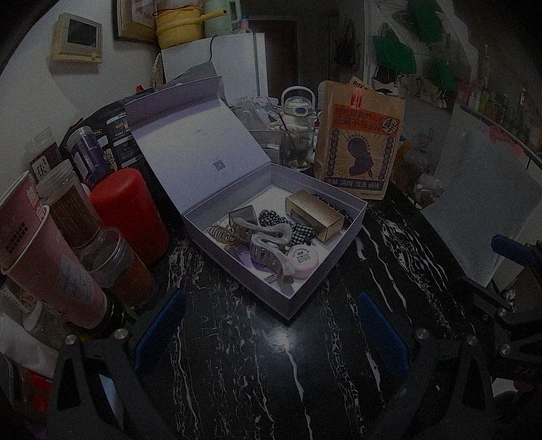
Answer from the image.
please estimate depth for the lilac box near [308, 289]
252 mm

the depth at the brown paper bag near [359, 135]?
329 mm

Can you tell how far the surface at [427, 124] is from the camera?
1508 mm

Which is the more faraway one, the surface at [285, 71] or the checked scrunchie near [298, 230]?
the surface at [285, 71]

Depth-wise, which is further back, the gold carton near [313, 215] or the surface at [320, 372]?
the gold carton near [313, 215]

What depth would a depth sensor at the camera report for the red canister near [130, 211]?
248 mm

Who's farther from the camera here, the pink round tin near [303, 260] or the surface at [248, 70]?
the surface at [248, 70]

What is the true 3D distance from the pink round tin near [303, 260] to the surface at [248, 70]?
984 mm

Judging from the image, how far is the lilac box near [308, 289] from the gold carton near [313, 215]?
128 mm

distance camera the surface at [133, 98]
295 mm

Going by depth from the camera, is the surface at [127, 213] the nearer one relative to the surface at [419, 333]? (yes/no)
no

